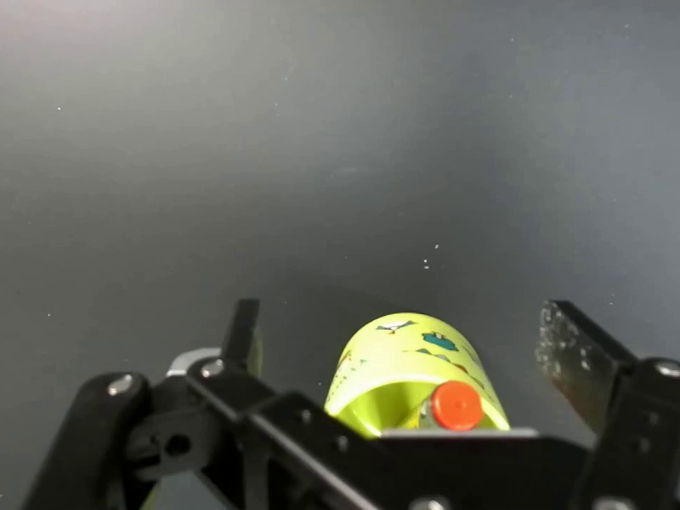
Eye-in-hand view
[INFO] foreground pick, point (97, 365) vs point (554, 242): point (554, 242)
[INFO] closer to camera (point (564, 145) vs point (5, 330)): point (564, 145)
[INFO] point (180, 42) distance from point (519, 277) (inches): 9.2
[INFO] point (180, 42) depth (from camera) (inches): 11.5
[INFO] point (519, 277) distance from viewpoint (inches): 11.7
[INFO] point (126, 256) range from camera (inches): 12.5
